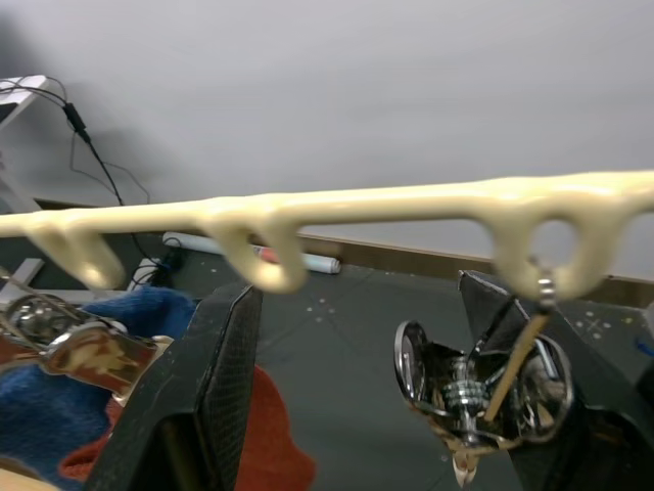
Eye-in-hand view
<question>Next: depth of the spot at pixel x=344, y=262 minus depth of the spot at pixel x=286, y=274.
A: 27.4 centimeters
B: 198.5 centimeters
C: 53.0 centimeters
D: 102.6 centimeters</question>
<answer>D</answer>
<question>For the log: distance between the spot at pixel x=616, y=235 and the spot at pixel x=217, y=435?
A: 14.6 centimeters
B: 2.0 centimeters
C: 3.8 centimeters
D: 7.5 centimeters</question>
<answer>D</answer>
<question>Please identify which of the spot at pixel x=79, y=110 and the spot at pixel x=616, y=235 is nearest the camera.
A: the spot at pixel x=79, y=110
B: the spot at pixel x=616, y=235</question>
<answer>B</answer>
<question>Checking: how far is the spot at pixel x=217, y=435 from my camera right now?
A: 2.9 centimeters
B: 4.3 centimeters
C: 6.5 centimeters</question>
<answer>C</answer>
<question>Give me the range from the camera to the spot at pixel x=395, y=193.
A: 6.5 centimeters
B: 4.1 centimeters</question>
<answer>A</answer>
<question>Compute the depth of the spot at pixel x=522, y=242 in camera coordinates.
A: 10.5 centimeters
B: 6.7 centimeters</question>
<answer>B</answer>
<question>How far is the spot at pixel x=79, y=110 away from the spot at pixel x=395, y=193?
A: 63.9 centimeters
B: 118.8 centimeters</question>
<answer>B</answer>
